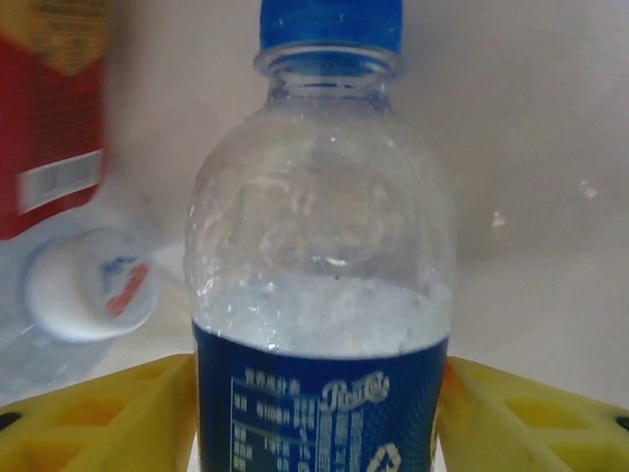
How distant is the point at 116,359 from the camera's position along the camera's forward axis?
174 millimetres

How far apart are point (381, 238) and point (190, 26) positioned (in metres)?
0.081

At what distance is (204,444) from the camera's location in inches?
2.99

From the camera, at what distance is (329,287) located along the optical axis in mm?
70

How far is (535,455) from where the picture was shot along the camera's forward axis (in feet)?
0.178

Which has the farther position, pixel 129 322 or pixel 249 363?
pixel 129 322

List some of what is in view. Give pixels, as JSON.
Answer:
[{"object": "clear blue-capped bottle", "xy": [319, 226]}]

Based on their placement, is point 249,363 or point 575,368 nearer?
point 249,363

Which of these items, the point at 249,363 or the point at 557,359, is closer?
the point at 249,363

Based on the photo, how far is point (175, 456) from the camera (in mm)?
78

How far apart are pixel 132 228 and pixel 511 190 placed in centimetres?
12.5

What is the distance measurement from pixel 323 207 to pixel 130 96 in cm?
8.2

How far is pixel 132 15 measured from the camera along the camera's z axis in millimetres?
107

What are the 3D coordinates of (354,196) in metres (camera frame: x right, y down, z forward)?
(0.008, -0.008, 0.075)

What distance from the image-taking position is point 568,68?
0.091 m

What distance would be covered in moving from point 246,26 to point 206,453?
102mm

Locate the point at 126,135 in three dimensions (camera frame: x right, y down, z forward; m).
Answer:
(-0.060, -0.032, 0.124)

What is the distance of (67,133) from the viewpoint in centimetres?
9.6
